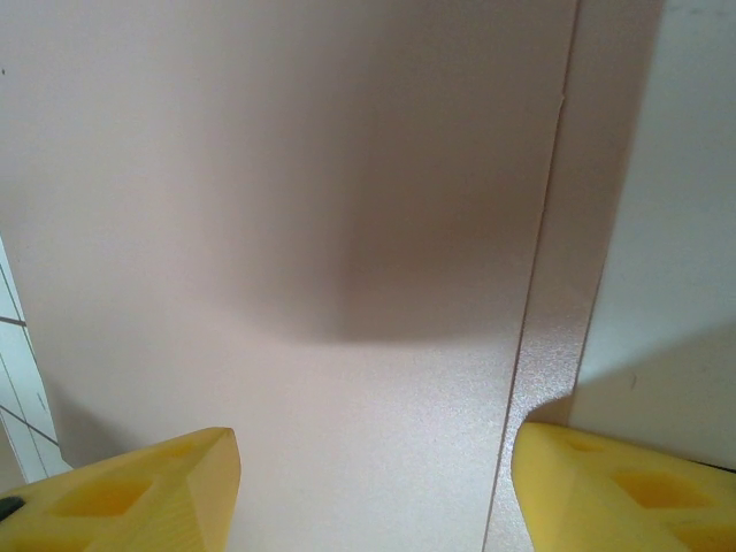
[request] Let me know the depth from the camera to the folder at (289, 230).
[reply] Seen from the camera, the folder at (289, 230) lies at a depth of 11.3 cm.
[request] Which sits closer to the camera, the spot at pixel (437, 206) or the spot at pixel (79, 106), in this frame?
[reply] Comparing the spot at pixel (437, 206) with the spot at pixel (79, 106), the nearer to the camera is the spot at pixel (437, 206).
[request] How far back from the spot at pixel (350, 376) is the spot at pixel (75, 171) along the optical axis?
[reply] Along the depth axis, the spot at pixel (75, 171) lies beyond the spot at pixel (350, 376) by 5.9 cm.
